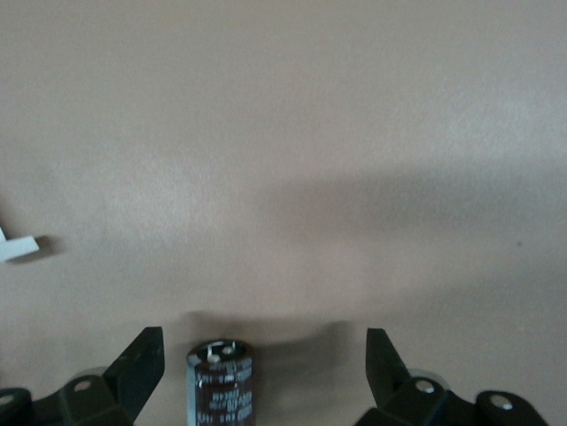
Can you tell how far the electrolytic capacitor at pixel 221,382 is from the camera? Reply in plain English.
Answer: The distance from the camera to the electrolytic capacitor at pixel 221,382 is 0.14m.
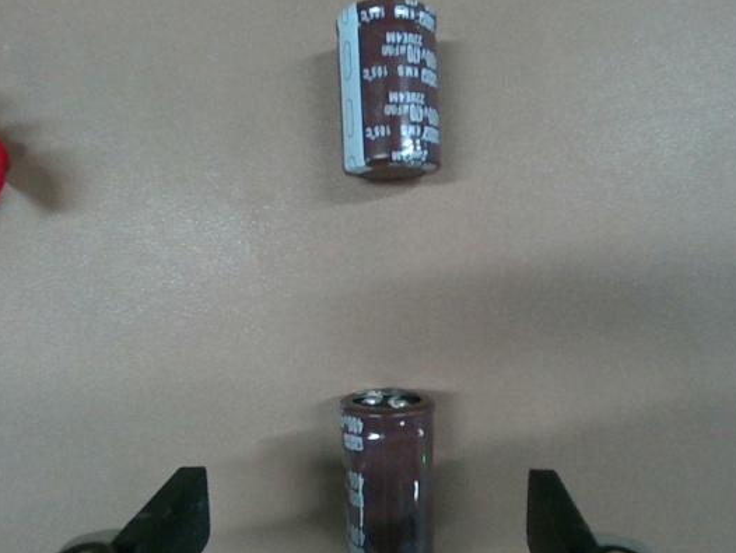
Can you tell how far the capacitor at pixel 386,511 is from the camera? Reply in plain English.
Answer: The distance from the camera to the capacitor at pixel 386,511 is 0.15m.
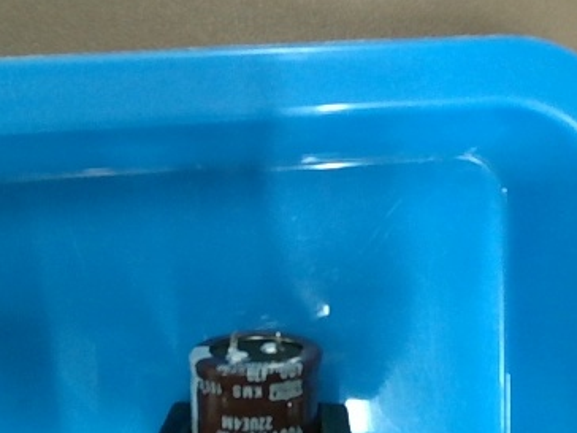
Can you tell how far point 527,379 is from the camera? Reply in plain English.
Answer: The distance from the camera to point 527,379 is 0.16m.
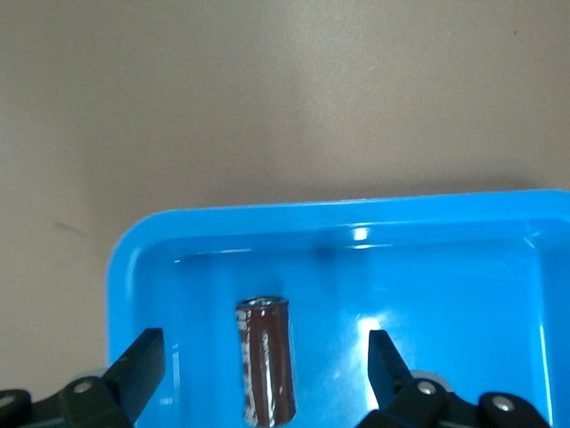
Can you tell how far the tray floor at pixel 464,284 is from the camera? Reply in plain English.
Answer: The distance from the camera to the tray floor at pixel 464,284 is 0.20m.
